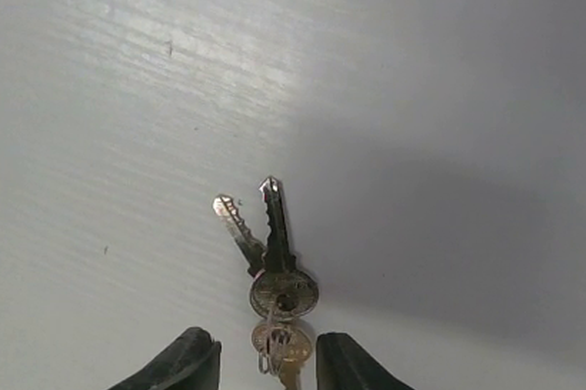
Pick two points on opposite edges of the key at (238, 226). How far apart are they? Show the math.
Physical size ~ 2.5 cm
Opposite edges: (221, 194), (262, 269)
Size in pixels = sqrt((262 - 221)**2 + (269 - 194)**2) = 85 px
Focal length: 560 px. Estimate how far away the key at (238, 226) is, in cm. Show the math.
Depth = focal length * physical size / size in pixels = 560 * 2.5 / 85 = 16.5 cm
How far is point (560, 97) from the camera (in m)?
0.12
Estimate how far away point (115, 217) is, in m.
0.17
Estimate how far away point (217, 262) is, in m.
0.17
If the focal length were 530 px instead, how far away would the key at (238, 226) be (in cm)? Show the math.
Depth = focal length * physical size / size in pixels = 530 * 2.5 / 85 = 15.6 cm
